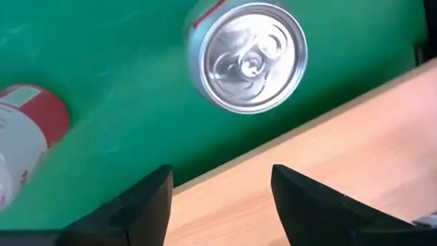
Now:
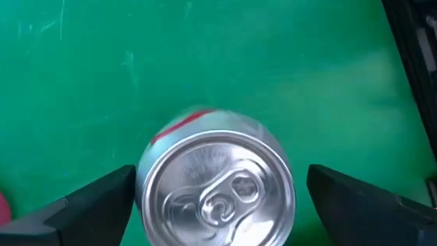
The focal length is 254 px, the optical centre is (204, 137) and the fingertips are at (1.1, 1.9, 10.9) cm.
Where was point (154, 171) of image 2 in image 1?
[205, 43]
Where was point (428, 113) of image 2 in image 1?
out of view
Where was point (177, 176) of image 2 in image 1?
[221, 45]
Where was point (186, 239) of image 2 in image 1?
[233, 90]
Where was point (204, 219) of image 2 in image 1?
[244, 74]
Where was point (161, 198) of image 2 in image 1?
[212, 63]
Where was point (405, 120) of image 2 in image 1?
out of view
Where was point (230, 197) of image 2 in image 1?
[260, 55]
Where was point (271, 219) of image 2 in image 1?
[291, 63]
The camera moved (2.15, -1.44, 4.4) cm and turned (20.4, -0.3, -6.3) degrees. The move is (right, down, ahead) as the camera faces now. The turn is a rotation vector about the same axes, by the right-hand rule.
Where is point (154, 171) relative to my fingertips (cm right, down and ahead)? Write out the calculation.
Same point in image 1: (205, 43)
Lens distortion: small
Corrected for the turn = (205, 43) rotated by (-20.4, 0.3, 6.3) degrees = (211, 138)
Shift in x = 211 - 154 = 57 px
Pixels from centre = 211 - 204 = 7 px
Depth = (focal length · move right - pixels from centre · move ahead) / shift = (254 · 2.15 - 7 · 4.4) / 57 = (546.1 - 30.8) / 57 = 515.3 / 57 = 9.0 cm
Right of the camera = (x - centre x) · depth / focal length = (154 - 204) · 9.0 / 254 = -1.8 cm
Down from the camera = (y - centre y) · depth / focal length = (171 - 137) · 9.0 / 254 = 1.2 cm
From the fingertips = (right, down, depth) - fingertips = (-1.8, 1.2, 9.0) - (1.1, 1.9, 10.9) = (-2.9, -0.7, -1.9) cm
Between the fingers? maybe
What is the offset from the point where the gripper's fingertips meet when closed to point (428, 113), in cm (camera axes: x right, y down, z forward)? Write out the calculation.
Same point in image 1: out of view, so can't triangulate
Estimated depth ≈ 20.7 cm
Right of the camera ≈ 18.5 cm
Down from the camera ≈ -2.0 cm
From the fingertips = (right, down, depth) - fingertips = (18.5, -2.0, 20.7) - (1.1, 1.9, 10.9) = (17.4, -3.9, 9.8) cm
Between the fingers? no
